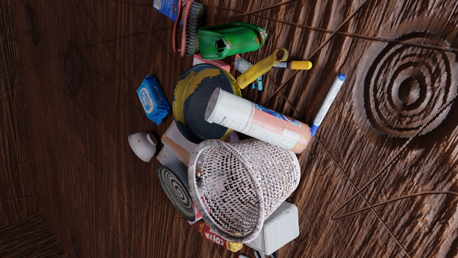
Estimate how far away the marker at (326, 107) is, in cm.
66.4
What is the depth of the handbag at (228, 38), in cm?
72.7
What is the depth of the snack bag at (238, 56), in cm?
78.2
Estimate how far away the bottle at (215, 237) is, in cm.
101.4
